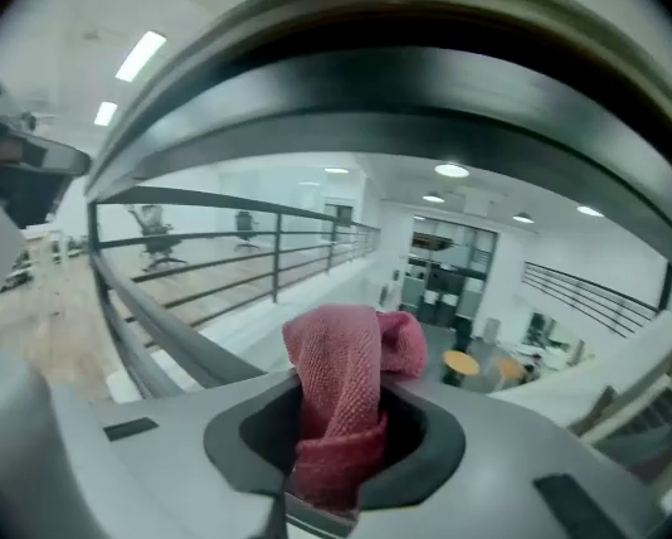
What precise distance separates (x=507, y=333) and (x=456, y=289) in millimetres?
3162

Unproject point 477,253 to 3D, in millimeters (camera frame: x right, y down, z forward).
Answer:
(5842, -682, 6746)

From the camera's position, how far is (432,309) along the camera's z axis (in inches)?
303.89

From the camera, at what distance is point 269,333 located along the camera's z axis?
1.336m

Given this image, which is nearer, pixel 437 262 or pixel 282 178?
pixel 282 178

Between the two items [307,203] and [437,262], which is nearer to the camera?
[307,203]

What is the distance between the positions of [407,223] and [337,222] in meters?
5.329

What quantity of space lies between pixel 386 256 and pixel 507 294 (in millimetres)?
5431

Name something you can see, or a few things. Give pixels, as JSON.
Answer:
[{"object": "dark handrail", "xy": [439, 98]}, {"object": "bunched red cloth", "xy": [345, 375]}]

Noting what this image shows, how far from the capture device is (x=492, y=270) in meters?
6.378

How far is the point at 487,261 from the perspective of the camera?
6617 mm

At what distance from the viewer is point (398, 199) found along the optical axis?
7033 millimetres

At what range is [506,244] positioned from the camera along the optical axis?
601.7 centimetres

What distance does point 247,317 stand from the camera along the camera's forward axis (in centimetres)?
146.8

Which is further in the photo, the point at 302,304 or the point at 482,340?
the point at 482,340

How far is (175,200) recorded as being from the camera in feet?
2.518

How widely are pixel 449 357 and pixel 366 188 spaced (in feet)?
16.923

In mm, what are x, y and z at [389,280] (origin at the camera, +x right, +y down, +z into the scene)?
(2278, 450, 7883)
